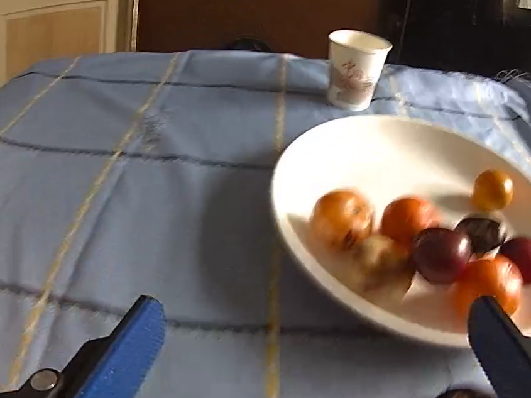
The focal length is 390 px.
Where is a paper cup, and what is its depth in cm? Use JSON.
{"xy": [357, 56], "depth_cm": 41.5}
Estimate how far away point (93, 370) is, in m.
0.07
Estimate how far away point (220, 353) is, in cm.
20.8
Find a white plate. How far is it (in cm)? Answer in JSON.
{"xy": [378, 156], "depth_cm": 37.0}
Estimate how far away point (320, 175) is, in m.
0.33
